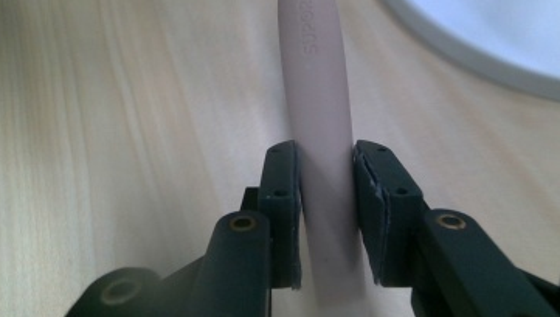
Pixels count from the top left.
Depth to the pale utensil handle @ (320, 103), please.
About 9.4cm.
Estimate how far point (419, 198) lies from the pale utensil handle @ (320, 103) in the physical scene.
About 3.8cm.
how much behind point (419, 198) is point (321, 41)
About 2.1cm.
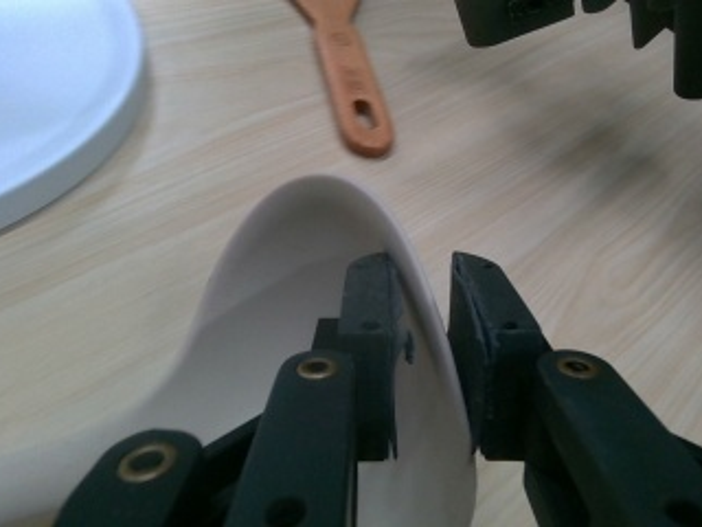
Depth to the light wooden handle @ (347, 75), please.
About 22.5cm.
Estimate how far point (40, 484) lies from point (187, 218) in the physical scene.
About 9.5cm.
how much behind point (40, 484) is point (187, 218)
About 7.1cm.
